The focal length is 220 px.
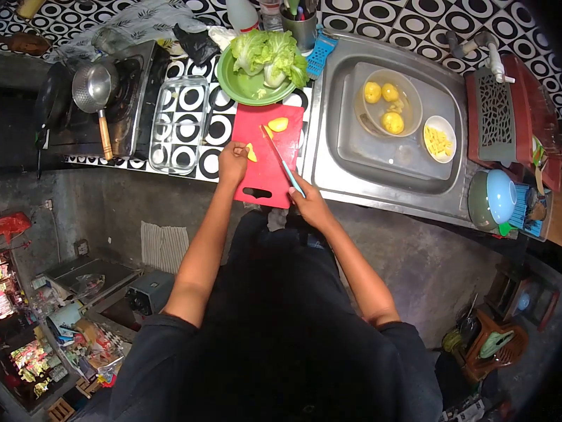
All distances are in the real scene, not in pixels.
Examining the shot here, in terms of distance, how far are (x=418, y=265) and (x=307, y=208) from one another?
1482 millimetres

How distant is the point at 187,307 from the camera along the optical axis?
0.289 metres

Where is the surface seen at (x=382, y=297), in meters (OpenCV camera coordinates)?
(0.208, 0.174, 0.377)

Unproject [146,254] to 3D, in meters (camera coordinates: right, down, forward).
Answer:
(-1.183, 0.398, 1.623)

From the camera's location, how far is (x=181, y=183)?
4.711 feet

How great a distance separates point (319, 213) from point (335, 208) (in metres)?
0.975

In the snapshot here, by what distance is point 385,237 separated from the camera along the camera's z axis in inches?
55.83

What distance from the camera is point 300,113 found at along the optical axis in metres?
0.532

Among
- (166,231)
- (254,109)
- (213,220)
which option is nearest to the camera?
(213,220)

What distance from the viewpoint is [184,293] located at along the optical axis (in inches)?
12.37

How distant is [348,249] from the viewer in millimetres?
428

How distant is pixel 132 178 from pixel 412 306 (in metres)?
2.595

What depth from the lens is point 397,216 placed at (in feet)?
4.449

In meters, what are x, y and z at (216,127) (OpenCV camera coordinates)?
(-0.181, -0.237, 0.562)

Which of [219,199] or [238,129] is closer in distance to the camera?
[219,199]

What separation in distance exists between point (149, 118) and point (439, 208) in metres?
0.933

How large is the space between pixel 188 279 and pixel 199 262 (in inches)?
1.48

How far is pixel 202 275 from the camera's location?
0.353 meters

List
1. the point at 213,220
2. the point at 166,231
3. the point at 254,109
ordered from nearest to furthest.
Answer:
1. the point at 213,220
2. the point at 254,109
3. the point at 166,231

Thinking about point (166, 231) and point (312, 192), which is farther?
point (166, 231)

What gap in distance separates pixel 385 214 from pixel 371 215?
0.107 m

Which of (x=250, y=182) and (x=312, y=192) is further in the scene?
(x=250, y=182)

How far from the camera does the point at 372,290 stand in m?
0.387
